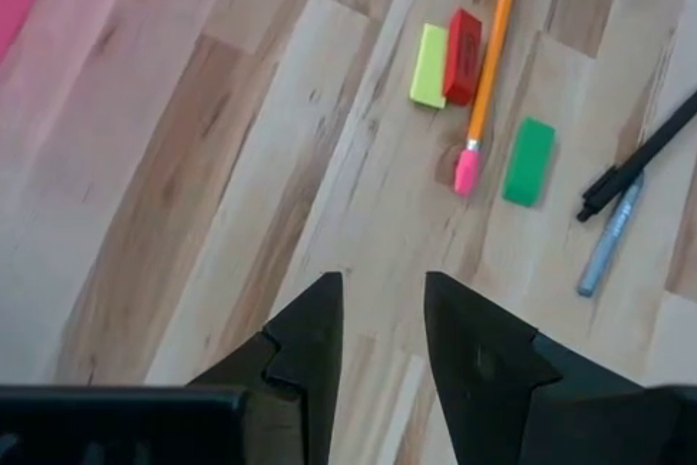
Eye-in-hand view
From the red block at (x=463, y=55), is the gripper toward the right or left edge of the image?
Left.

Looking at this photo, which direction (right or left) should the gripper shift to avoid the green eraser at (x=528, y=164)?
Left.

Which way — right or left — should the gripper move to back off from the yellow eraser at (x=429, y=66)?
Left.

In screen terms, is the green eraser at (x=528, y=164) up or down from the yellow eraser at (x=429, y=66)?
Down.

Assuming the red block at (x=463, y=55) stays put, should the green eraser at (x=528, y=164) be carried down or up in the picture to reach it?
Up.

